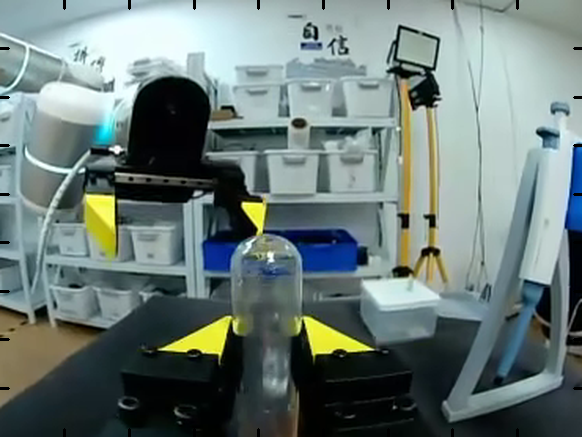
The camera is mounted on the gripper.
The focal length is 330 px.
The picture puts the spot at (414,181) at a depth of 7 ft.
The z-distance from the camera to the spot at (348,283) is 7 ft.
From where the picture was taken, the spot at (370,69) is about 7 ft away.
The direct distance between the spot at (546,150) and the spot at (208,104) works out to 1 ft.
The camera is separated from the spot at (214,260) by 6 ft.
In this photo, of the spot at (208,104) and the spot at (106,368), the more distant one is the spot at (106,368).
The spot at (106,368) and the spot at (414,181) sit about 7 ft from each other.
